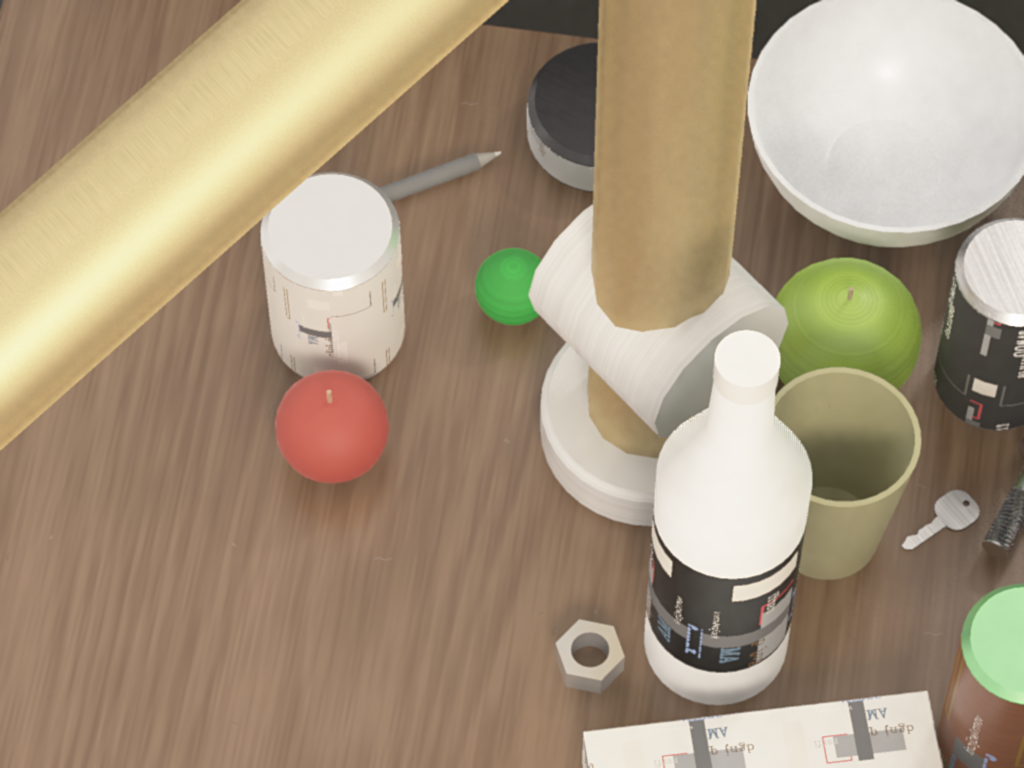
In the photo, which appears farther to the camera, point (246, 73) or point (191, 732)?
point (191, 732)

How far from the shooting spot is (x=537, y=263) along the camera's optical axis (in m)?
2.017

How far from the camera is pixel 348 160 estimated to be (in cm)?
209.4

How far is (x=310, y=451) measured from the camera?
1.951 m

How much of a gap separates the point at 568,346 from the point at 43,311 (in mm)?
607

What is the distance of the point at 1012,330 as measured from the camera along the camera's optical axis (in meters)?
1.909

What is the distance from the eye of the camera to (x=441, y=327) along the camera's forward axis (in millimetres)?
2040

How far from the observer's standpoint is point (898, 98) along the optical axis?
2.106 meters

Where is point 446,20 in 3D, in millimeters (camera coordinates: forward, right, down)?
(1449, -26, -144)

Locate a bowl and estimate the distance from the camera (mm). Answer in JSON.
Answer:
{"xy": [890, 118], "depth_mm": 2103}

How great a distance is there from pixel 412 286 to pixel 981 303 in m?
0.334

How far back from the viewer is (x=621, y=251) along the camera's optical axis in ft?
5.870

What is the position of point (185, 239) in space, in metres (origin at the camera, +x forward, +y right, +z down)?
(1.437, -0.128, -0.057)

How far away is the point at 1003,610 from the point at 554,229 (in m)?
0.390

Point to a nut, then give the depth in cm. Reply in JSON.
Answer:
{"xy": [594, 638], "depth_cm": 193.5}

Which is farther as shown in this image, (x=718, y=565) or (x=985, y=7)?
(x=985, y=7)

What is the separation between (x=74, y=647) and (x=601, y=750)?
29.1 centimetres

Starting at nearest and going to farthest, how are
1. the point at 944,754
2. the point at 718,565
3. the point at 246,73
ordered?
the point at 246,73, the point at 718,565, the point at 944,754

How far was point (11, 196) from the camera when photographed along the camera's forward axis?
2.082m
